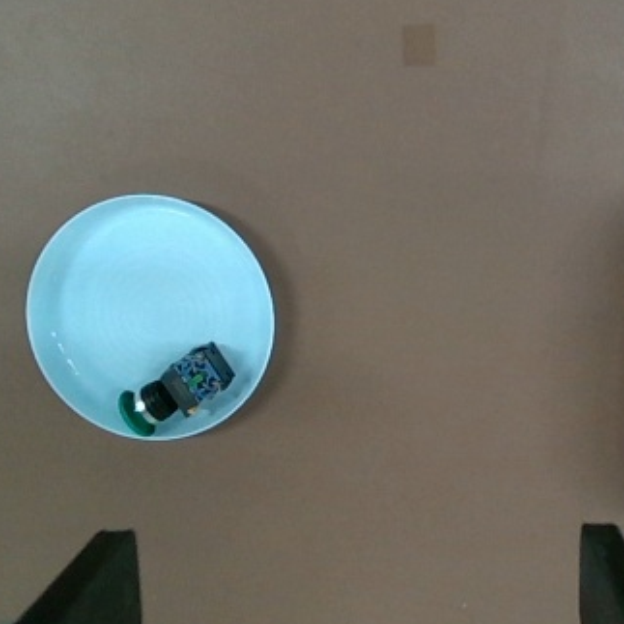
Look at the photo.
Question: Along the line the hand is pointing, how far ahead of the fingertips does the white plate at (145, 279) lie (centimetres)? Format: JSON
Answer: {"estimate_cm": 40.0}

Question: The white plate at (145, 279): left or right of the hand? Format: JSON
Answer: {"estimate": "left"}

